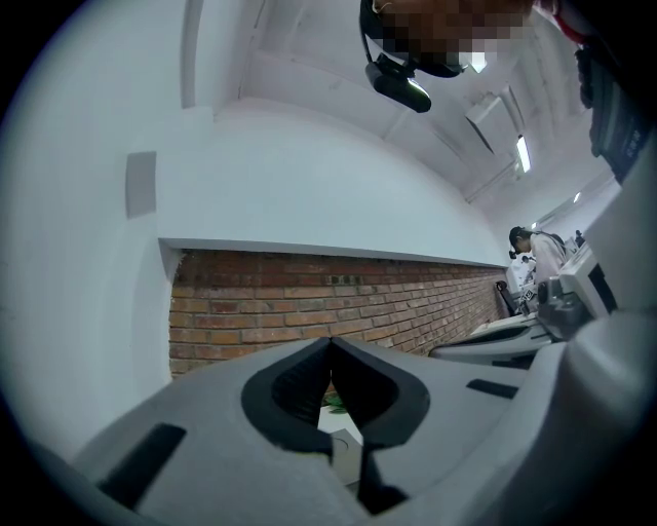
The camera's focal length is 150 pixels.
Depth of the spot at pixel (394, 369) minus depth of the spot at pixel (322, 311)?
Approx. -61.2cm
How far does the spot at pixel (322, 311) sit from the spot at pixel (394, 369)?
Approx. 63.6cm
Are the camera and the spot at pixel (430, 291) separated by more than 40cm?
Yes
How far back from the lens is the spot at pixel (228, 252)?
Approx. 60.9cm
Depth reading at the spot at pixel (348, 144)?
Approx. 109.3cm
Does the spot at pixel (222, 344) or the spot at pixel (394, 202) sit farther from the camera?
The spot at pixel (394, 202)
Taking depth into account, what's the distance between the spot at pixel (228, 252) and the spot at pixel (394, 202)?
Approx. 103.4cm
